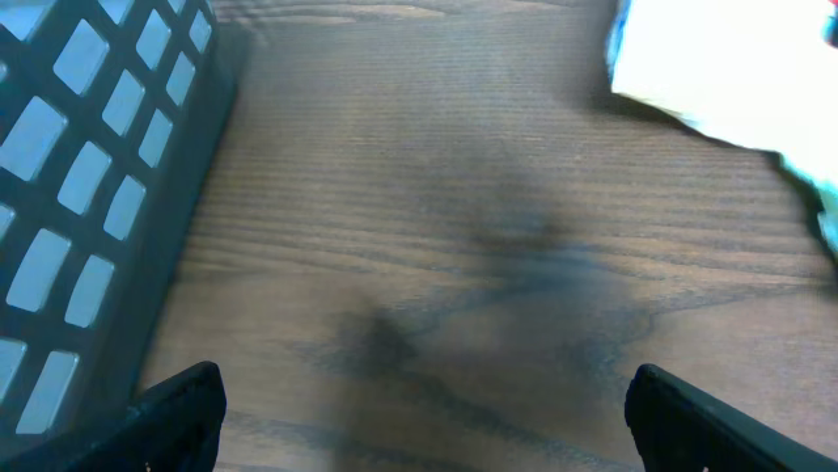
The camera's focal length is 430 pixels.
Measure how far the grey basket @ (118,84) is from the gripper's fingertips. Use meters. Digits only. 0.164
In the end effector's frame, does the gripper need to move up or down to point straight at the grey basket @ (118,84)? up
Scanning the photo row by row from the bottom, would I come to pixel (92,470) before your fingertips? yes
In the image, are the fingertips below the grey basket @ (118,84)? yes
